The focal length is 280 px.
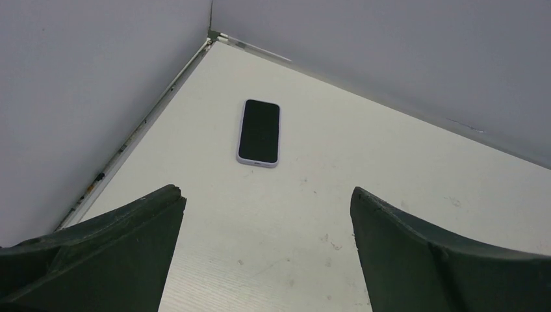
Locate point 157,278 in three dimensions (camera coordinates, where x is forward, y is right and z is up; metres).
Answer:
(0.117, -0.049, -0.050)

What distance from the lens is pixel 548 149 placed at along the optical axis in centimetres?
68.4

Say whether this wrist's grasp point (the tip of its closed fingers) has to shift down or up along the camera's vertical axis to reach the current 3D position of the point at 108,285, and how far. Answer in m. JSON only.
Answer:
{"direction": "down", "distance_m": 0.021}

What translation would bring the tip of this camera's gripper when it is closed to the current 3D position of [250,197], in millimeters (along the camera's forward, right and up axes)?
(312, -33, -45)

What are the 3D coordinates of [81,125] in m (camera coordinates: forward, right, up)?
(0.385, -0.266, 0.048)

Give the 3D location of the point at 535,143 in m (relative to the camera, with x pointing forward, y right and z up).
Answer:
(0.685, 0.645, 0.038)

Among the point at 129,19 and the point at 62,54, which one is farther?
the point at 129,19

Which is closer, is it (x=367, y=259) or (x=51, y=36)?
(x=367, y=259)

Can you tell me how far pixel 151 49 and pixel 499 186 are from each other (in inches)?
29.90

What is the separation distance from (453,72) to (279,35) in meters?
0.401

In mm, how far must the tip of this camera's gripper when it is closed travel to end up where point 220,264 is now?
286

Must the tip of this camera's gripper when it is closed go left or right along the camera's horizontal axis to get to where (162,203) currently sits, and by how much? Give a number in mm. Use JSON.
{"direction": "left", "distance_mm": 43}

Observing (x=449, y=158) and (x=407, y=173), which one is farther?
(x=449, y=158)

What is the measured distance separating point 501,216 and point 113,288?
69.8 cm

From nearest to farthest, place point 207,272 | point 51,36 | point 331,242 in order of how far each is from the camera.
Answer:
point 51,36
point 207,272
point 331,242

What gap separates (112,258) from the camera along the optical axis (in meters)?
0.086

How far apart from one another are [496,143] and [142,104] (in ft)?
2.717

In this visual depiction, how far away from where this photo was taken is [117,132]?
470 mm

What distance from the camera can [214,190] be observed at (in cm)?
45.4

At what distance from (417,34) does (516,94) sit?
265mm

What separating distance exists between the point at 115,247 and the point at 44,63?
0.314 m

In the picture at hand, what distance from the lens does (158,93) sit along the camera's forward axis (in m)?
0.548

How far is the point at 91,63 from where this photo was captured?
1.185ft

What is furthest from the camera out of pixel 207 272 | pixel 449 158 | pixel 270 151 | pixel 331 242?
pixel 449 158

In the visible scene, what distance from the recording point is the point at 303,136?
0.561 meters

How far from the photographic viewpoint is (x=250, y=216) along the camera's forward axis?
44.2 cm

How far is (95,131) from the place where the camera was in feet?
1.371
